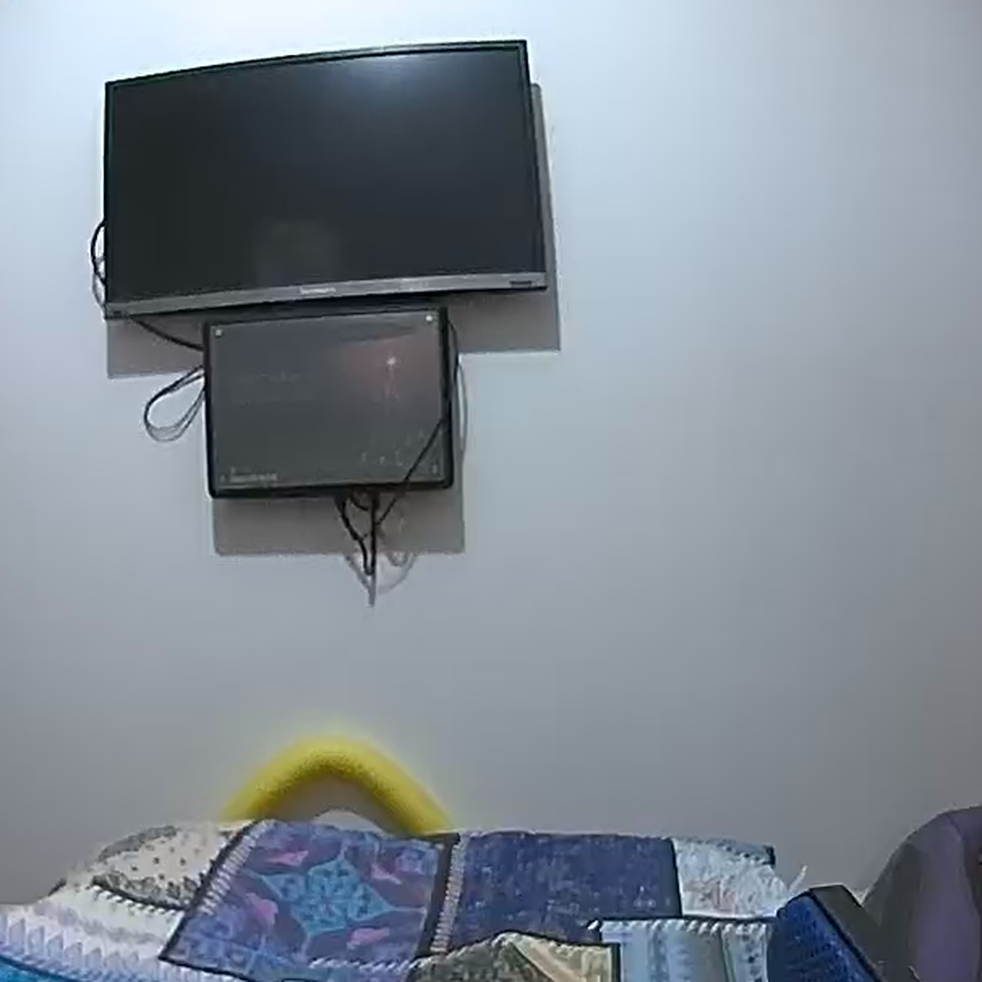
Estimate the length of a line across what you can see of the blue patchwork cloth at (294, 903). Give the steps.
Actual size ~ 20.7 cm
Opposite edges: (201, 892), (437, 922)
Apparent size = sqrt((437 - 201)**2 + (922 - 892)**2) = 238 px
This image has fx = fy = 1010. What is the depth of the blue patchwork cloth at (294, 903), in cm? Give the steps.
Distance = focal length * actual size / apparent size = 1010 * 20.7 / 238 = 87.8 cm
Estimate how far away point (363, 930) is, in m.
0.830
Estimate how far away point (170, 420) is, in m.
1.657
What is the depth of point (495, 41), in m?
1.446
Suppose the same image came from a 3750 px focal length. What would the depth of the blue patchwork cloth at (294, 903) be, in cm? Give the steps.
Distance = focal length * actual size / apparent size = 3750 * 20.7 / 238 = 326.2 cm
